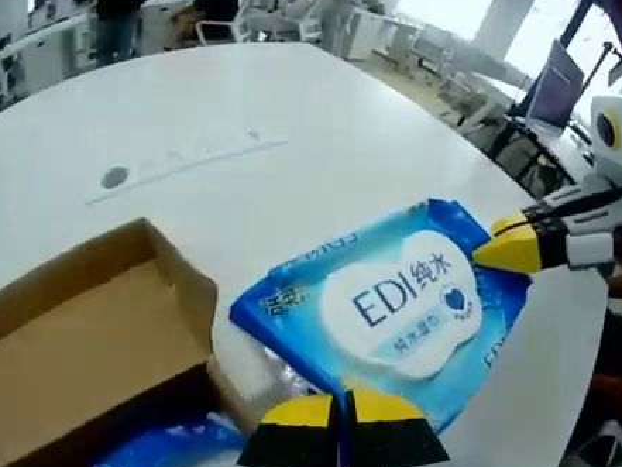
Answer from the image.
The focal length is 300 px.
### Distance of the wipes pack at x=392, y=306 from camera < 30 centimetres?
yes

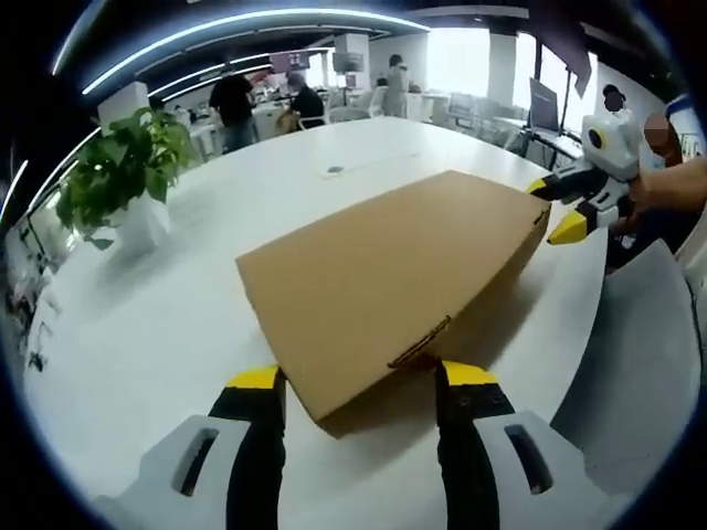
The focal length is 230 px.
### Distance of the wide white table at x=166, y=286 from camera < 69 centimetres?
yes

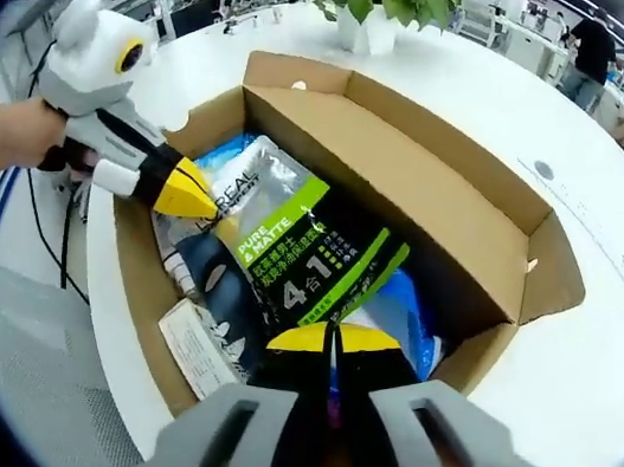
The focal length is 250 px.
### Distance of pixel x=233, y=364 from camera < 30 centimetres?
yes

